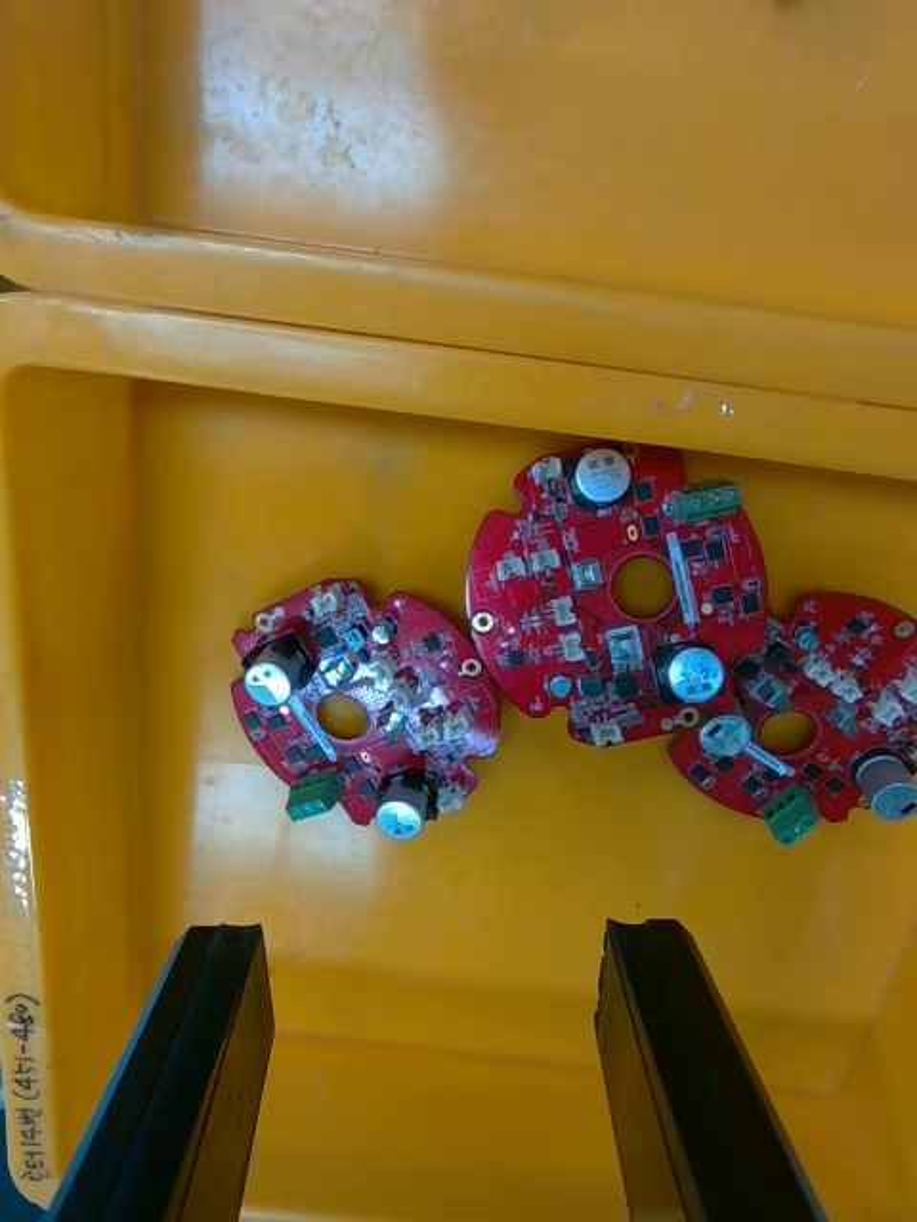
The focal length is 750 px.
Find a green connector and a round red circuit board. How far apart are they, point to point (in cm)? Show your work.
Green connector: at (793, 812), depth ≈ 25.8 cm
Round red circuit board: at (858, 676), depth ≈ 23.9 cm
Offset across the image ≈ 5.1 cm
Depth offset = 25.8 - 23.9 = 1.9 cm
Total distance = √(offset across the image² + depth offset²) = √(5.1² + 1.9²) = 5.4 cm
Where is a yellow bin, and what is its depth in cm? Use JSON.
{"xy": [444, 1020], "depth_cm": 31.5}
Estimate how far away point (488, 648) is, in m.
0.234
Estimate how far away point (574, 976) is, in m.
0.304
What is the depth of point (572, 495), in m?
0.229
